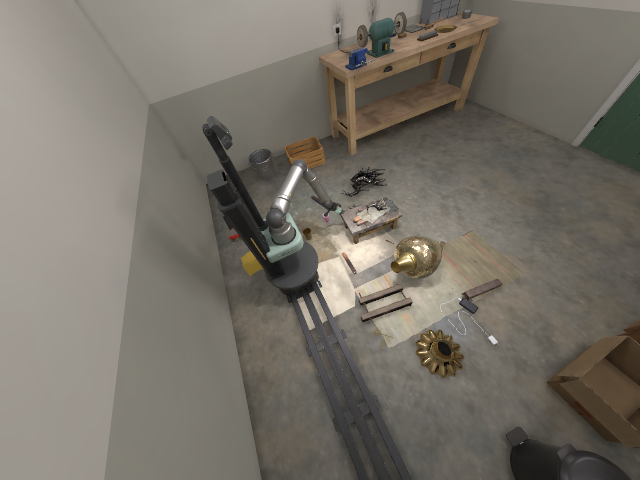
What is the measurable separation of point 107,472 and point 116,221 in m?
0.874

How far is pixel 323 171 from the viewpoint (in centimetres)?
264.7

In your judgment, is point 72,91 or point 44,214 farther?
point 72,91

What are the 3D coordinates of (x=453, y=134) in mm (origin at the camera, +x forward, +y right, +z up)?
(2680, 1582, 1250)

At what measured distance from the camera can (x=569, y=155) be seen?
2210mm

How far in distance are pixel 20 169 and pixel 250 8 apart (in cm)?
216.9

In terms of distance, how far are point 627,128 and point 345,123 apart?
8.165ft

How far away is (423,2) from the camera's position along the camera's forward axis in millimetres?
2376

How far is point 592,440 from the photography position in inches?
43.61

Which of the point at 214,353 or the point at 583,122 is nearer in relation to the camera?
the point at 214,353

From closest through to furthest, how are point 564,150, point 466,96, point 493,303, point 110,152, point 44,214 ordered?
point 44,214 → point 110,152 → point 493,303 → point 564,150 → point 466,96

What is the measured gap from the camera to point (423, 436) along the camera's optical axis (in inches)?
47.53

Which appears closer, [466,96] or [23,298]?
[23,298]

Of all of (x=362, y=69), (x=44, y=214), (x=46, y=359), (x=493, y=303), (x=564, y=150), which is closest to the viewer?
(x=46, y=359)

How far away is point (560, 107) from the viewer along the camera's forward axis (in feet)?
7.408

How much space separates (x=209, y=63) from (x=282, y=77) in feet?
2.283

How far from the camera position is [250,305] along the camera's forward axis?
5.906 feet

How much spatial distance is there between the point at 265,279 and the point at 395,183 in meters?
1.610

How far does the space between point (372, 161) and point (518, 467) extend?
8.309 ft

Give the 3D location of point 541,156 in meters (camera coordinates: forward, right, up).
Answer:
(2.259, 2.212, 0.834)

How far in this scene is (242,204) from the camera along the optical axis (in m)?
1.111

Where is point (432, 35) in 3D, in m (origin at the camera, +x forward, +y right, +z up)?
(2.175, 1.082, 1.967)

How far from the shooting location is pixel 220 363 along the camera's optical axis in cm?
131.9
